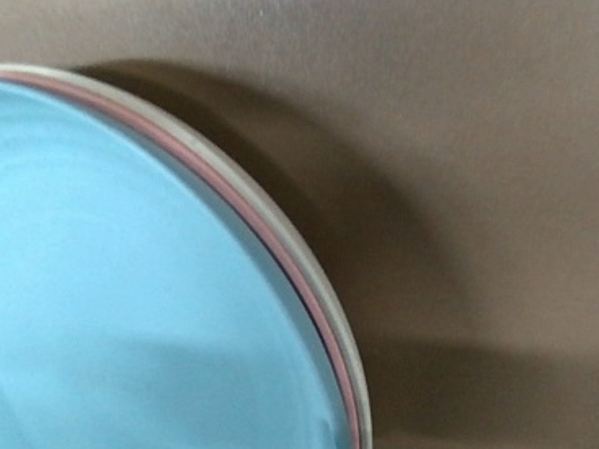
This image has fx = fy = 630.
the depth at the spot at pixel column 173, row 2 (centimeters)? 17.8 centimeters
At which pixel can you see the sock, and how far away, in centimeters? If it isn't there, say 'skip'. skip
